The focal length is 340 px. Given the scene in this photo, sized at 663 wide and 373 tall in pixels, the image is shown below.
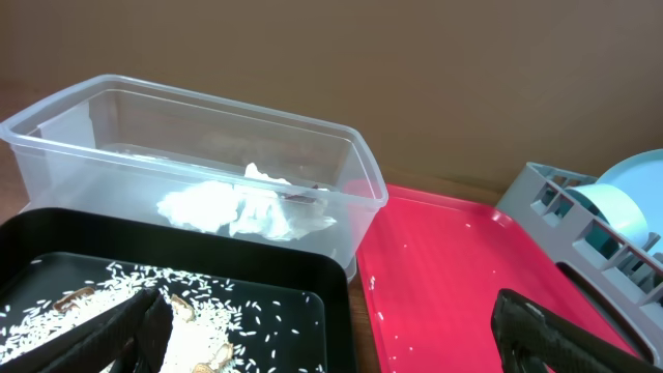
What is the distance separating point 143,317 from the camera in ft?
0.270

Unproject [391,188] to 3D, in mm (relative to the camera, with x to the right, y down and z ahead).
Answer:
(92, 0, 534)

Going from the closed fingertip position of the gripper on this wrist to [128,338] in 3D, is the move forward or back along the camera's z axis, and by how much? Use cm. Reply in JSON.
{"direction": "back", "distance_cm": 1.8}

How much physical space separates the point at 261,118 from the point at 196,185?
0.182 m

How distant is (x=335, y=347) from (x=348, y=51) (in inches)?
17.40

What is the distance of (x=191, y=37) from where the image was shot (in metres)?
0.511

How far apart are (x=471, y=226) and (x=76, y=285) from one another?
493mm

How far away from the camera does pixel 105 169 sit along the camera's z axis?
0.831 ft

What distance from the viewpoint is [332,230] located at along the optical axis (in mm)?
311

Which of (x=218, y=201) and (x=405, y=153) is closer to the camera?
(x=218, y=201)

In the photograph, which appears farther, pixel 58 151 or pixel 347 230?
pixel 347 230

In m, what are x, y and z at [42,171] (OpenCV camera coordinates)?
(-0.222, -0.013, 0.255)

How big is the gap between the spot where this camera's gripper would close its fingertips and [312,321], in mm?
218

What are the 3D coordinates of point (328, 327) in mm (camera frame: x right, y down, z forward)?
(-3, 121, 290)

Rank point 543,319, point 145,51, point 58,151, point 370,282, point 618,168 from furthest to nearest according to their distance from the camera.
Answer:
point 618,168 → point 145,51 → point 370,282 → point 58,151 → point 543,319

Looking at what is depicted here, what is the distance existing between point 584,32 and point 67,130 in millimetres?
741

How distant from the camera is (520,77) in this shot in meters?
0.583

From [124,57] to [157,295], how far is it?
22.04 inches

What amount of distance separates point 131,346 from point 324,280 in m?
0.245

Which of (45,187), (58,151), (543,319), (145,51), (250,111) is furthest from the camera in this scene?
(145,51)

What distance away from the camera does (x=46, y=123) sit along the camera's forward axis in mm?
289

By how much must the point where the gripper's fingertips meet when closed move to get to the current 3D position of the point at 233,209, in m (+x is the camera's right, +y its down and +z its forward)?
(-0.083, -0.015, 0.190)

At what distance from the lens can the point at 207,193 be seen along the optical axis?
0.274 meters

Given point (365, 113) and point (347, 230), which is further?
point (365, 113)

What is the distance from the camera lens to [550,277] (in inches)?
17.75

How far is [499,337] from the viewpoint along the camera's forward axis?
0.299 ft

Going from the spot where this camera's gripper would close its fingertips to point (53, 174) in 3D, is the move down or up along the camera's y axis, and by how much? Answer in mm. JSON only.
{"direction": "up", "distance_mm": 44}
